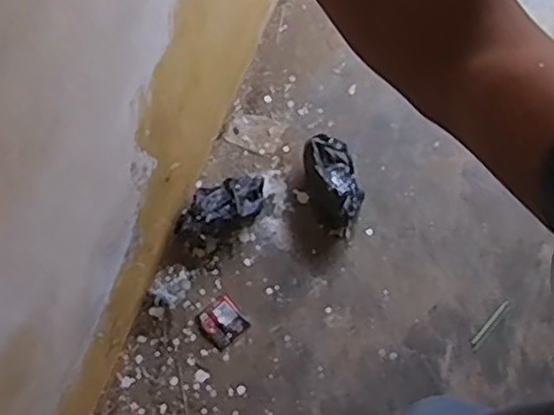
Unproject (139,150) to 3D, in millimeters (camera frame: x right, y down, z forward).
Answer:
(-228, -95, 1123)

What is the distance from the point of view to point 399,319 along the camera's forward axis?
144.1 centimetres

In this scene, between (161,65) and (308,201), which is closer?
(161,65)

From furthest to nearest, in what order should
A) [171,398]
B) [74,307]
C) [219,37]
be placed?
[171,398] > [219,37] > [74,307]

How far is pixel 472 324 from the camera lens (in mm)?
1443

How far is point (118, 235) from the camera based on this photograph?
1.165 meters

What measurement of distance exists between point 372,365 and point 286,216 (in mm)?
375

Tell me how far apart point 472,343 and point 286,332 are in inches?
15.86

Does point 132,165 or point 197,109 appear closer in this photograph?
point 132,165

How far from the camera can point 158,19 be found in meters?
0.994

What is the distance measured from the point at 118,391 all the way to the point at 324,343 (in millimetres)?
442

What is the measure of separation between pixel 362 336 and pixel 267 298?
0.727 ft

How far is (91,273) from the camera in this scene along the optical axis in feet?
3.589

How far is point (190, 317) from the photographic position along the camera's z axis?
1439mm

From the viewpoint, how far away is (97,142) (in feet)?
3.131

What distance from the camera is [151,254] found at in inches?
54.85

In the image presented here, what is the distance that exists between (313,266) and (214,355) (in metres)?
0.289

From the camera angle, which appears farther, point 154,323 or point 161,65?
point 154,323

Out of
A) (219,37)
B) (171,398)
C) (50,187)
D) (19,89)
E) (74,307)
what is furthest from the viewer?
(171,398)

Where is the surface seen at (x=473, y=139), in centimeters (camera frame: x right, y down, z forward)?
(11.0, -3.8, 37.4)

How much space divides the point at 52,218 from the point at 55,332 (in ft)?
0.783

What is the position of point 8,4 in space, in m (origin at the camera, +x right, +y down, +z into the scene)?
(-0.253, -0.191, 0.645)

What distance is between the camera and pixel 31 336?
3.096ft
